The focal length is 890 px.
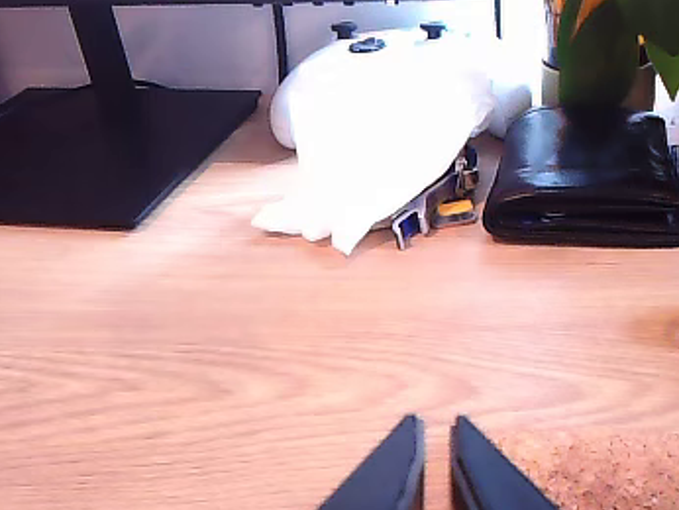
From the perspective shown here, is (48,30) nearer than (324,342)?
No

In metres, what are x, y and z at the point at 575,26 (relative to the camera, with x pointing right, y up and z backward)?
(0.127, 0.123, -0.470)

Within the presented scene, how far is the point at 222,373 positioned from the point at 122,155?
231 mm

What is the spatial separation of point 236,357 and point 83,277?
11.6 cm

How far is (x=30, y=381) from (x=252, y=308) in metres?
0.095

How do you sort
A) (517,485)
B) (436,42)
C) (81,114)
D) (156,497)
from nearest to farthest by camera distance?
(517,485)
(156,497)
(436,42)
(81,114)

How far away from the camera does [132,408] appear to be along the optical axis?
358 millimetres

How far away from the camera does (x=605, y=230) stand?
16.09 inches

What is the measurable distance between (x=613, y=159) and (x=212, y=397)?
22.4 cm

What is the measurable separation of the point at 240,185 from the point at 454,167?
5.24 inches

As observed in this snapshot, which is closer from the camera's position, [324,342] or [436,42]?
[324,342]

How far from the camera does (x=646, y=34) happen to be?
37.4 cm

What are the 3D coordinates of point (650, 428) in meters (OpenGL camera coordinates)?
(0.109, -0.061, -0.306)

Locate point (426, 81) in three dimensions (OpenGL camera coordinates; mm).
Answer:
(45, 89, -453)

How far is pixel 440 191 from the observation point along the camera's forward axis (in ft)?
1.472

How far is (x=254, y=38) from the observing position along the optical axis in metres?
0.629

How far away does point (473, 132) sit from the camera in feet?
1.483

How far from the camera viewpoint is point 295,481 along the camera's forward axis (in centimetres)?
31.1

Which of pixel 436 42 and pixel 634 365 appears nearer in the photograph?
pixel 634 365

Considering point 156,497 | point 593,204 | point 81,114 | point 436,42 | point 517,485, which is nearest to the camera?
point 517,485

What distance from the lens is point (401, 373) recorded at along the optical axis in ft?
1.155

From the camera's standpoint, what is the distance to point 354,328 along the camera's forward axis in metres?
0.383

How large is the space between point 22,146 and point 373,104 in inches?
9.96
